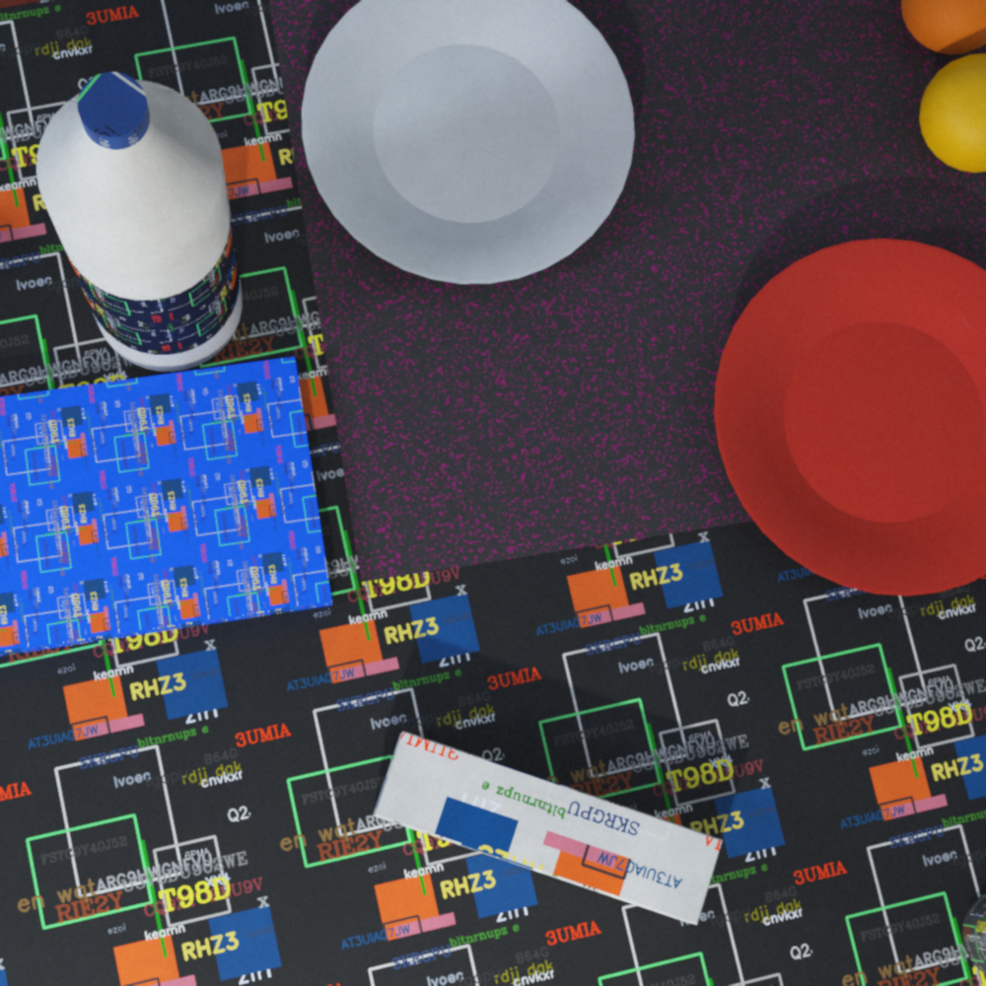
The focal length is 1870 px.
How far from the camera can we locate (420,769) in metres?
1.05

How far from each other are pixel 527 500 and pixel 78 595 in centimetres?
26.8

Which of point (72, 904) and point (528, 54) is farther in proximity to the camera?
point (528, 54)

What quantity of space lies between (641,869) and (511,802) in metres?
0.08

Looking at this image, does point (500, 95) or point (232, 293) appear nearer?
point (232, 293)

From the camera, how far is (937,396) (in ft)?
3.77

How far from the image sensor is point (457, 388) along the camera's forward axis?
1.13 metres

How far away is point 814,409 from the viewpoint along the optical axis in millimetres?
1141

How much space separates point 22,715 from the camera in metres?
1.07

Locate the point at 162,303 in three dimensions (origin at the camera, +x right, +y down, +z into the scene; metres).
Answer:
(-0.172, -0.099, 0.971)

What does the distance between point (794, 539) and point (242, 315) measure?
1.170 feet

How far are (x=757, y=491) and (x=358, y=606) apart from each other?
0.25 metres

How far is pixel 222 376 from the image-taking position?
1.10m

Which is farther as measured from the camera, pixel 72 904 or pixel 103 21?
pixel 103 21

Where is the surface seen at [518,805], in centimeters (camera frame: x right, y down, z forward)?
(1.4, 17.5, 104.7)

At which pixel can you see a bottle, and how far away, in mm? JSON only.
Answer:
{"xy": [144, 219], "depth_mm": 869}

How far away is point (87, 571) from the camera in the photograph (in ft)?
3.52

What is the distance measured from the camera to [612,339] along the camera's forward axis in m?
1.14
